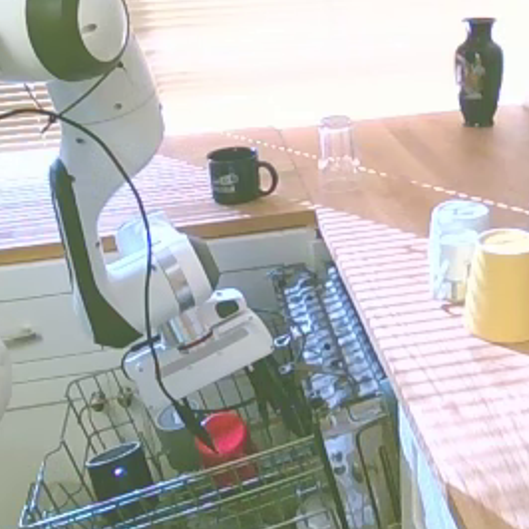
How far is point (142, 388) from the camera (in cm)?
107.4
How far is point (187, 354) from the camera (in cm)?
109.0
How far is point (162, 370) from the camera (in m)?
1.082
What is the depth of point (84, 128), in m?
0.806
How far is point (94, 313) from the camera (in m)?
0.916
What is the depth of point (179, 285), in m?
0.956
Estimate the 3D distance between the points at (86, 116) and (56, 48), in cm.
15.4
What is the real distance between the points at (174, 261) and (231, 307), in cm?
15.2
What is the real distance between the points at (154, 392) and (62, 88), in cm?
47.6
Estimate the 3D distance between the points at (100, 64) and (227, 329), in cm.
50.4
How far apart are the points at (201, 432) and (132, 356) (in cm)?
14.9
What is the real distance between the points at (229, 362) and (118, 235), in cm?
23.8
